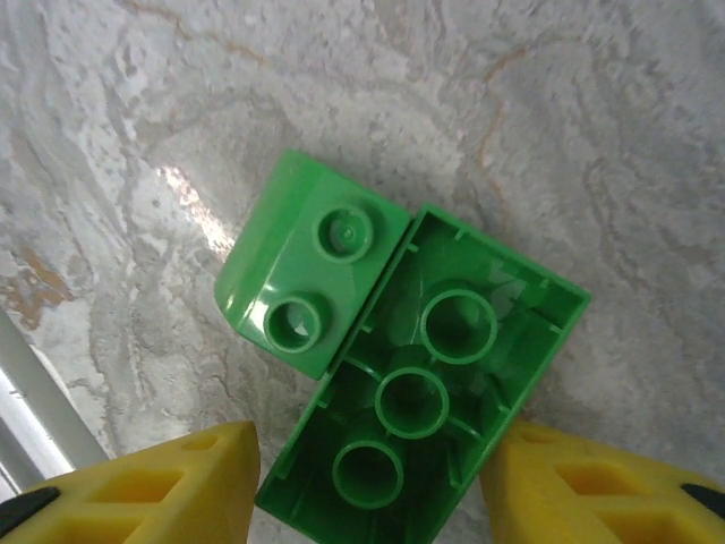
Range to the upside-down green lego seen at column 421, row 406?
~9.0 cm
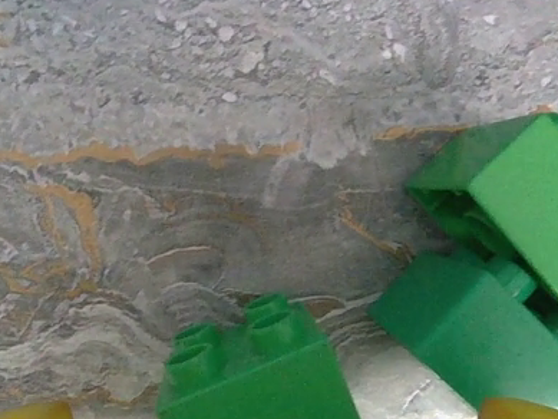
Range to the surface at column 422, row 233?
~12.8 cm
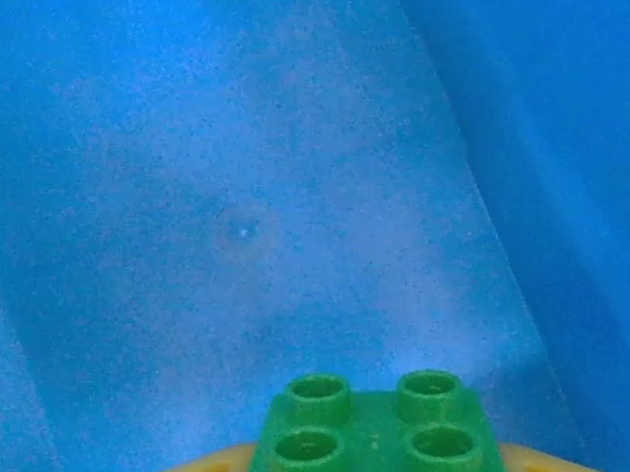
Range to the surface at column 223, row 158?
~16.4 cm
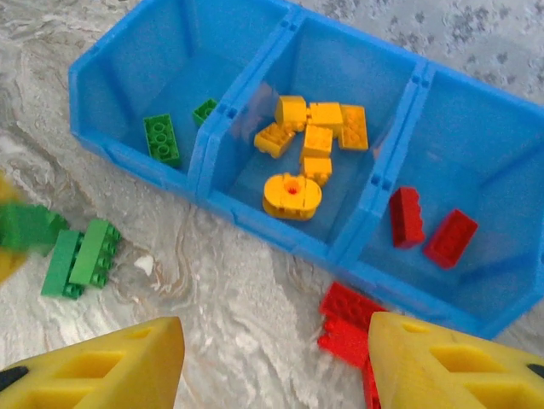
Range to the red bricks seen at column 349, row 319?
~32.7 cm
